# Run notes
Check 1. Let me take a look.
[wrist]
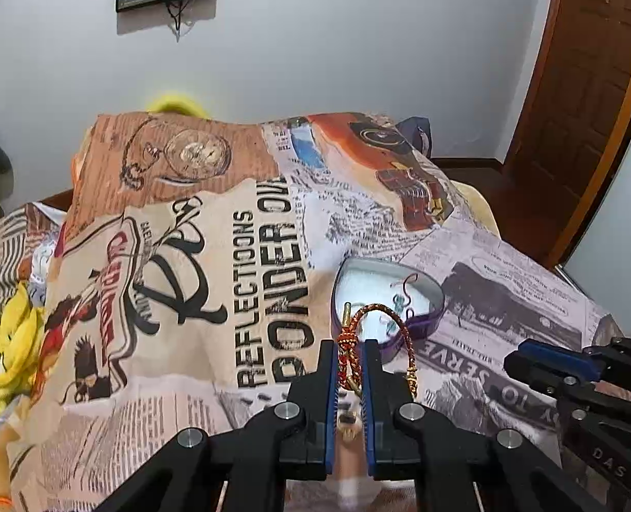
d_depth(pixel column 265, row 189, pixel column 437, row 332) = 0.131 meters
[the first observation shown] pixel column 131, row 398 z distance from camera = 0.173 meters
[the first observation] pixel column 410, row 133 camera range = 1.396 meters
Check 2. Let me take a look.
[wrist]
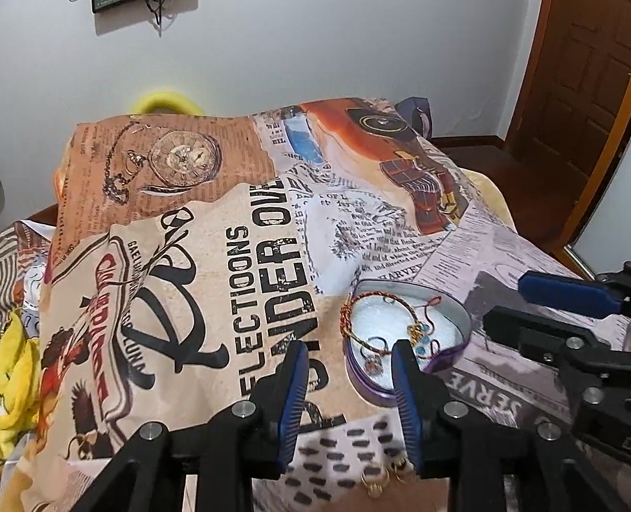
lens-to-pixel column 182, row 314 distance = 0.252 meters
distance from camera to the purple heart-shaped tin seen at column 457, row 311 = 0.231 meters
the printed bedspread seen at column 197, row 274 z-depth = 0.282 meters
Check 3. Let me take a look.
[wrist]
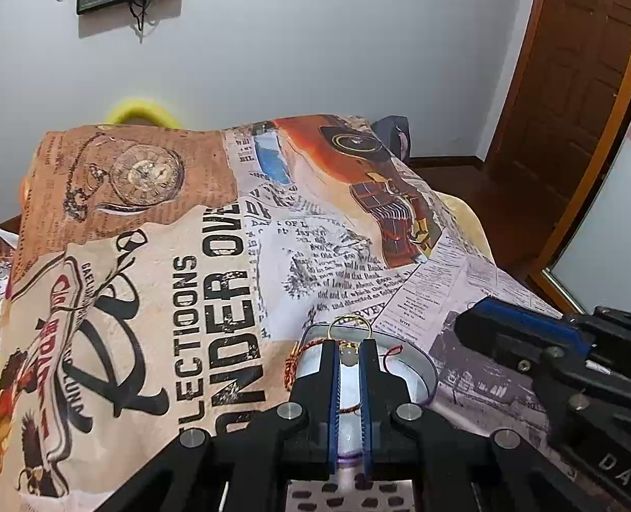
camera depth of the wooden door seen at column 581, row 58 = 0.993 meters
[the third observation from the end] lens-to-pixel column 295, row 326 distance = 0.271 meters
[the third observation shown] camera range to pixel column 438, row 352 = 0.238 meters
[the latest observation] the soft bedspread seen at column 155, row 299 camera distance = 0.250 meters
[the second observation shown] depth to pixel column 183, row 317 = 0.250 meters
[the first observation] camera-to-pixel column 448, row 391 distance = 0.214 meters
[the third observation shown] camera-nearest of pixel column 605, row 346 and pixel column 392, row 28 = pixel column 605, row 346
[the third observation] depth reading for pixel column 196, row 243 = 0.295 meters
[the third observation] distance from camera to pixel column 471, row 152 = 1.973 meters
